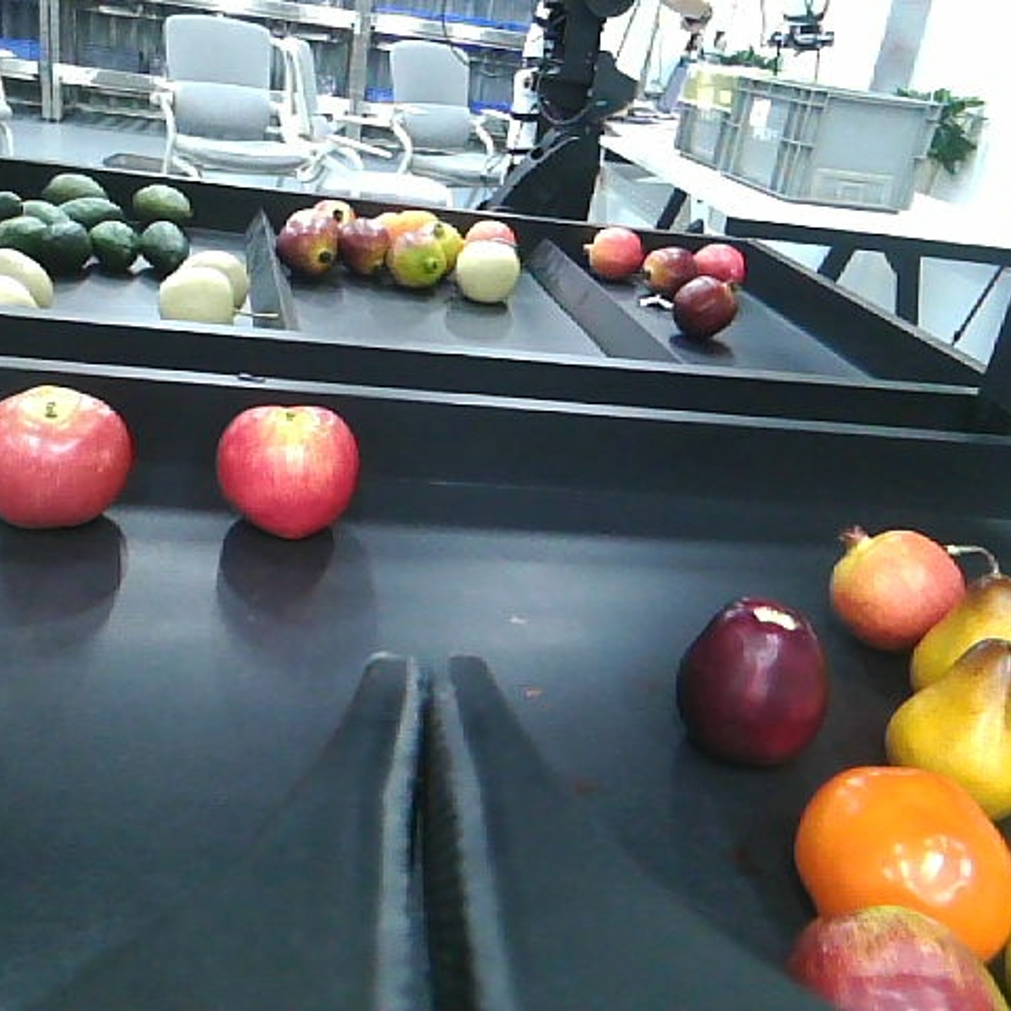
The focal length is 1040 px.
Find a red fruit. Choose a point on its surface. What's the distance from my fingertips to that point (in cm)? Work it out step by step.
Where the fingertips would meet: pixel (428, 733), depth ≈ 12.0 cm
Red fruit: pixel (896, 580), depth ≈ 66.2 cm
Forward = object depth - fingertip depth = 66.2 - 12.0 = 54.2 cm
Right of the fingertips ≈ 29.6 cm
Down from the fingertips ≈ 3.7 cm
Total distance = sqrt(forward^2 + right^2 + down^2) = sqrt(54.2^2 + 29.6^2 + 3.7^2) = 61.9 cm
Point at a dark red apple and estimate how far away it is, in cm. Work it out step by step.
Position in the image: (755, 668)
Edge pixels: (751, 599), (751, 763)
Apparent span = 763 - 599 = 164 px
Real span ≈ 8.5 cm
Depth = focal length * real span / apparent span = 1040 * 8.5 / 164 = 53.9 cm
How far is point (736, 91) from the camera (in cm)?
243.3
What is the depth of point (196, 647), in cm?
60.5
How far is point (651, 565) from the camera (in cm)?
77.0
